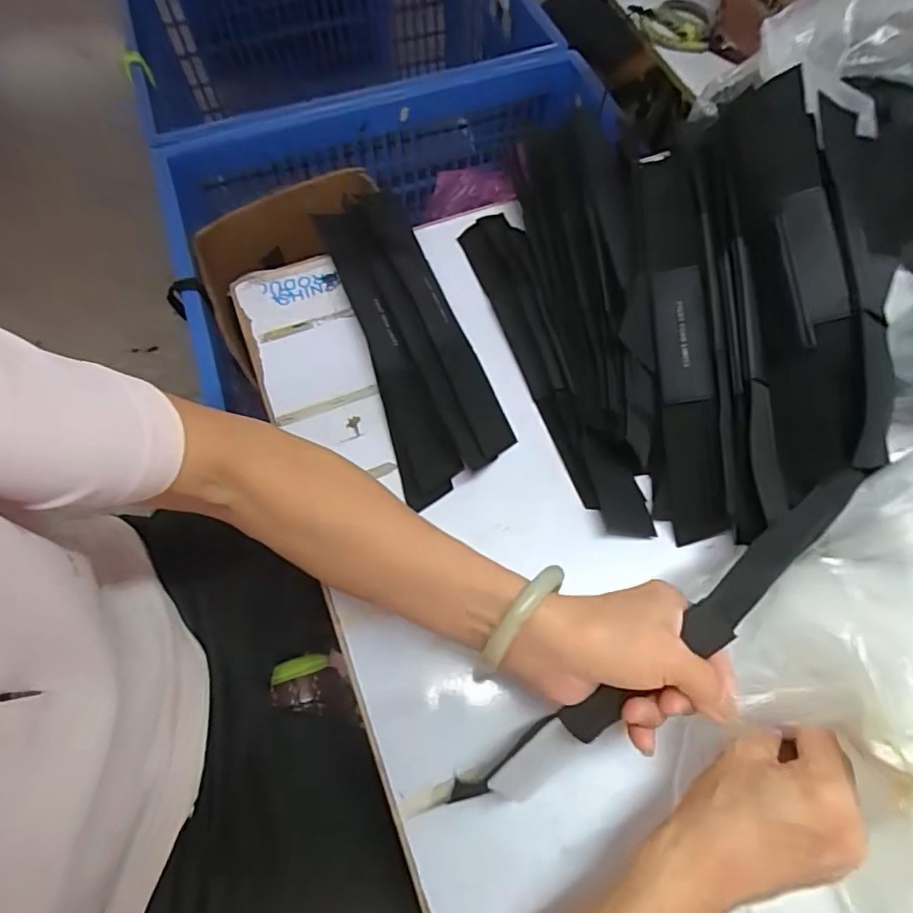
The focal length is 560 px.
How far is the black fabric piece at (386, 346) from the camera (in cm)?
48.9
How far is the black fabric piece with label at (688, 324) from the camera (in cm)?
42.5
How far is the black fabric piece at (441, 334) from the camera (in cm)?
50.0
